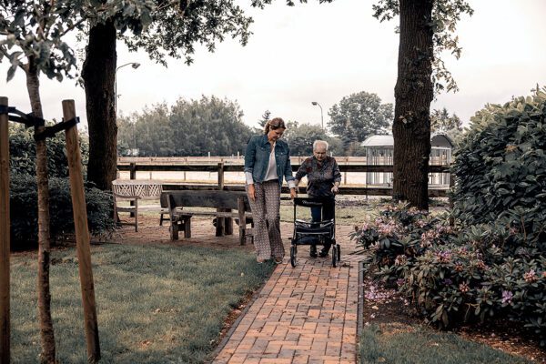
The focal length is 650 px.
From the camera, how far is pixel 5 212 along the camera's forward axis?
164 inches

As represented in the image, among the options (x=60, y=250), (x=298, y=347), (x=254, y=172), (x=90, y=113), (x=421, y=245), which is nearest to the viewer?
(x=298, y=347)

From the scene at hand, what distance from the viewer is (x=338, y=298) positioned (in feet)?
22.4

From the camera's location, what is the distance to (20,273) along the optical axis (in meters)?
8.21

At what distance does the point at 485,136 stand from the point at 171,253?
475 cm

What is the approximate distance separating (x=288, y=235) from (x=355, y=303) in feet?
17.6

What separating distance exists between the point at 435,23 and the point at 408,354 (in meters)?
5.50

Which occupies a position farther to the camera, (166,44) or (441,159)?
(441,159)

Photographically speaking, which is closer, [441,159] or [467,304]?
[467,304]

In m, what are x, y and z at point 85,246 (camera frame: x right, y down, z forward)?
(-1.30, 0.44, 4.53)

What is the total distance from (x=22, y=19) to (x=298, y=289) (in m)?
4.34

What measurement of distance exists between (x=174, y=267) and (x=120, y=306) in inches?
82.6

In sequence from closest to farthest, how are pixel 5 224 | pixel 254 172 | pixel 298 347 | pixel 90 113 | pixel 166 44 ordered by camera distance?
pixel 5 224 < pixel 298 347 < pixel 254 172 < pixel 90 113 < pixel 166 44

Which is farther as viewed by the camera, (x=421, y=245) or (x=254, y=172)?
(x=254, y=172)

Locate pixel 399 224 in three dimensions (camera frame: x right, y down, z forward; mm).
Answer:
(1462, 487, 7543)

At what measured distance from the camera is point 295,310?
6.31 metres

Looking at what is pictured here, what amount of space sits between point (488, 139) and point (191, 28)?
12.4 metres

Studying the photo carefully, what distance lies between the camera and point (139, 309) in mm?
6211

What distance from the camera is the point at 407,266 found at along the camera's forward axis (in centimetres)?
634

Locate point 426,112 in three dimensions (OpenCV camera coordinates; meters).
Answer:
(2.12, -0.96, 9.05)

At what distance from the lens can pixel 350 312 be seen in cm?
628

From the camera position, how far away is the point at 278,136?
840 centimetres

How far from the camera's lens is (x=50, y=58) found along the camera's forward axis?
387 cm
